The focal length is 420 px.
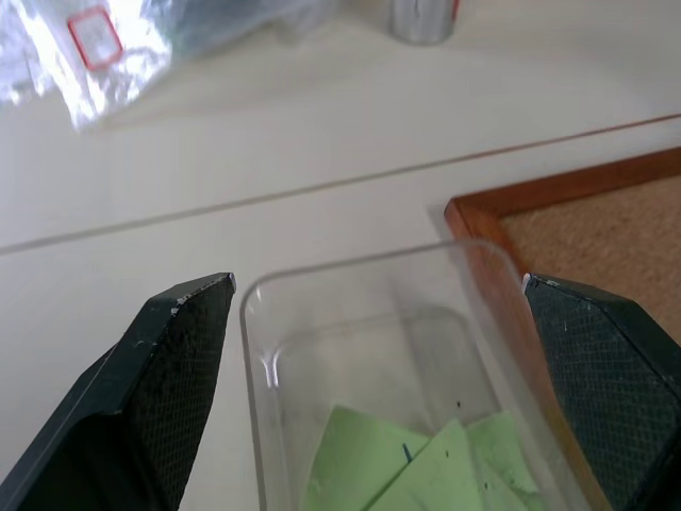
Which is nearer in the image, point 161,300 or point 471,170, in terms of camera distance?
point 161,300

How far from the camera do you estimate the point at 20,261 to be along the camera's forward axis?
228mm

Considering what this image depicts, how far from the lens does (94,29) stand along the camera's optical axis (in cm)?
31.1

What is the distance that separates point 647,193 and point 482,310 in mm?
124

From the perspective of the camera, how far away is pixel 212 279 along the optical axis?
3.75 inches

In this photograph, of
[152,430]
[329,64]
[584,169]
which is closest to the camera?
[152,430]

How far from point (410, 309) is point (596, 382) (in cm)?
12.2

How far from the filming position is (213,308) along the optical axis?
0.09 m

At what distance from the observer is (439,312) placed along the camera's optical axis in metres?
0.20

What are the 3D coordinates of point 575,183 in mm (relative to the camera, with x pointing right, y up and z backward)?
(129, 40, -231)

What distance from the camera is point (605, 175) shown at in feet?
0.77

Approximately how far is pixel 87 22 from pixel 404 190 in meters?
0.27

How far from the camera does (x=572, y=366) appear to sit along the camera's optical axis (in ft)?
0.27

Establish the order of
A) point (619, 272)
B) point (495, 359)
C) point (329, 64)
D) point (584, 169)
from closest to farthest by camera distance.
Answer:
point (495, 359)
point (619, 272)
point (584, 169)
point (329, 64)

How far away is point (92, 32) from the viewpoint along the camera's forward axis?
1.019ft

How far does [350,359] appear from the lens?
183mm

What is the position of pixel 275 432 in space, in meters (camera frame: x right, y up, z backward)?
(-0.026, -0.070, -0.168)

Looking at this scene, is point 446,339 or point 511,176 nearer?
point 446,339

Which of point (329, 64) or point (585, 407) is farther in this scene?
point (329, 64)

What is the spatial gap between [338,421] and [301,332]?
0.06 m

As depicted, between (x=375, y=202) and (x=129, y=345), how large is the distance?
187 millimetres

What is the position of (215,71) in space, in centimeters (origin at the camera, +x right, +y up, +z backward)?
(-9.3, 13.8, -31.3)

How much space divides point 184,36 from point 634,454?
1.086ft
